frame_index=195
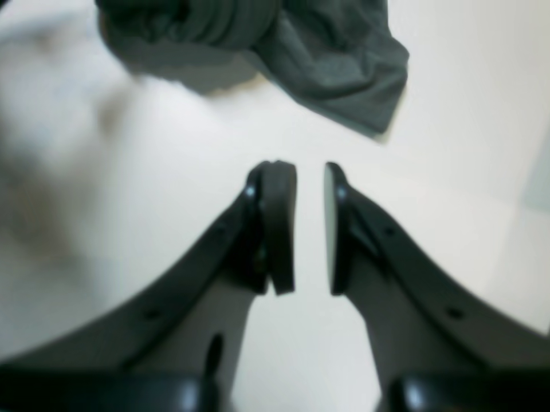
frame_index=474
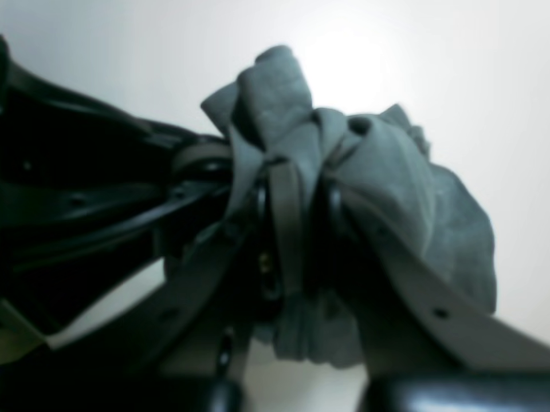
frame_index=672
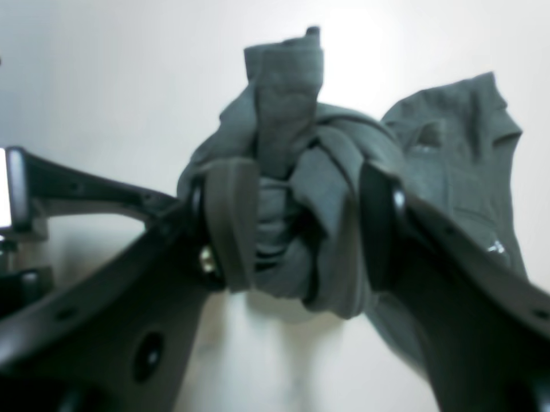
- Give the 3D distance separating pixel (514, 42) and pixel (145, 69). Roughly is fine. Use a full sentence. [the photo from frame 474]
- In the real scene, pixel (514, 42) and pixel (145, 69) are separated by 33 cm, point to point.
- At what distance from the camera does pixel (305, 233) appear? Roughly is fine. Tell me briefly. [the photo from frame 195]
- The depth of pixel (305, 233) is 27 cm.
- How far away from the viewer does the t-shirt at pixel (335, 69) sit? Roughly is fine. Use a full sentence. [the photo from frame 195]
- The t-shirt at pixel (335, 69) lies at roughly 27 cm from the camera.
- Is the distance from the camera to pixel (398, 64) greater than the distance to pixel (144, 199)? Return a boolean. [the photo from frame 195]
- True
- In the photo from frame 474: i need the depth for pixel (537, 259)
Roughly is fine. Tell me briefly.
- From the lens, pixel (537, 259) is about 27 cm away.
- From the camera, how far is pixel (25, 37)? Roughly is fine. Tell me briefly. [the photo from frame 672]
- Judging by eye, pixel (25, 37) is 22 cm from the camera.
